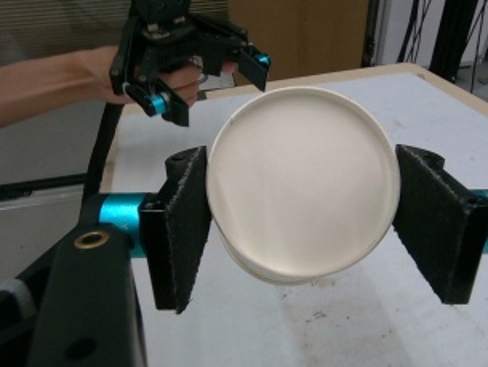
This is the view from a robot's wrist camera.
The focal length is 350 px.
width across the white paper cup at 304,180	0.055 meters
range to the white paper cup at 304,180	0.101 meters
